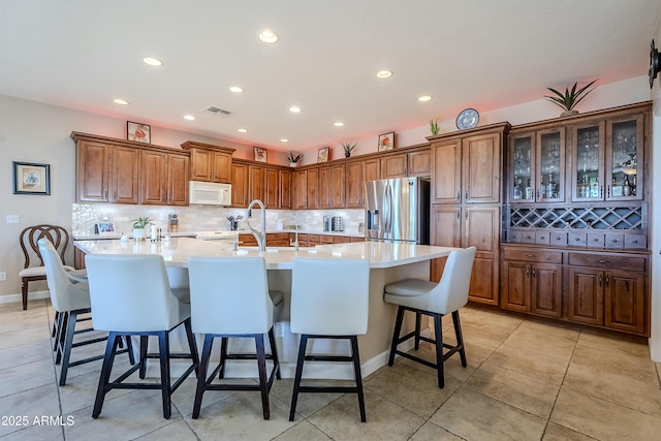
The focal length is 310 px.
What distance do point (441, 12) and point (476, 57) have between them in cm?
80

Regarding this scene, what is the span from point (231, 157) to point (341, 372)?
184 inches

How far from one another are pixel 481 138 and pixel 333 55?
224cm

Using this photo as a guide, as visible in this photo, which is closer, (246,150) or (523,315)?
(523,315)

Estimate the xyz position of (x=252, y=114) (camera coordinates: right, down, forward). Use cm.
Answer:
(-113, -154, 445)

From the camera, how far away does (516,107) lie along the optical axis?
404 cm

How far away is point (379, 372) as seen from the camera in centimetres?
231

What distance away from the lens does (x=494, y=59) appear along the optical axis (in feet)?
9.41

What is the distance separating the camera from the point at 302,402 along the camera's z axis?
192cm

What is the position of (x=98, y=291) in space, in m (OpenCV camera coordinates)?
(-1.29, 0.40, 1.70)

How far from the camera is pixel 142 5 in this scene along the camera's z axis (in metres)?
2.18

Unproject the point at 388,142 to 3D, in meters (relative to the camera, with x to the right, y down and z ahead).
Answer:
(1.02, -1.37, 5.35)

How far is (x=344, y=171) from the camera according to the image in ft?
19.3

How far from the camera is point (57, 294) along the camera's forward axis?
208cm

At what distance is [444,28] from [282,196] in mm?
4800

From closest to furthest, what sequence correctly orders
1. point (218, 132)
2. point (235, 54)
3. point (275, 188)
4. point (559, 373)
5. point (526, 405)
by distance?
point (526, 405), point (559, 373), point (235, 54), point (218, 132), point (275, 188)

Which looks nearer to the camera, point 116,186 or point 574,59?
point 574,59

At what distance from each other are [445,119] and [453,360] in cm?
348

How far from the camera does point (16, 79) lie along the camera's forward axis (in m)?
3.42

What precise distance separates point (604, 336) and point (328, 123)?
430cm

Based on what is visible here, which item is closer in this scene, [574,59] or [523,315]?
[574,59]

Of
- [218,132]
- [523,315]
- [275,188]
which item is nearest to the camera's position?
[523,315]

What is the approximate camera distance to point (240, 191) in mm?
5992
